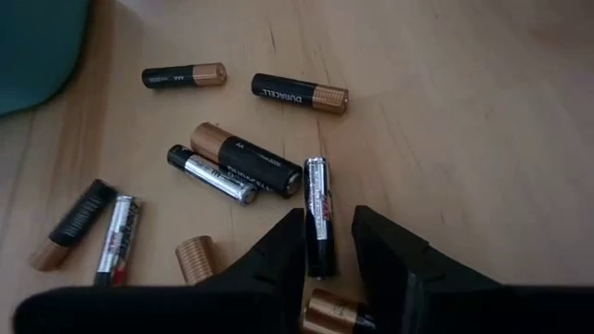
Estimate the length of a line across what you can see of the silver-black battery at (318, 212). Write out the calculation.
Physical span ≈ 4.2 cm
Edge pixels: (316, 157), (322, 277)
Span in the image = sqrt((322 - 316)^2 + (277 - 157)^2) = 120 px
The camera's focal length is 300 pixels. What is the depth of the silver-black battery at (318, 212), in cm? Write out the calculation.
Depth = focal length * physical span / span in the image = 300 * 4.2 / 120 = 10.5 cm
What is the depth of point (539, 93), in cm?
11.2
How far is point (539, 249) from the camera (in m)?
0.094
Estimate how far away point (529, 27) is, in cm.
12.2
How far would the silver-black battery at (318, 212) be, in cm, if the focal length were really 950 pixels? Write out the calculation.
Depth = focal length * physical span / span in the image = 950 * 4.2 / 120 = 33.2 cm
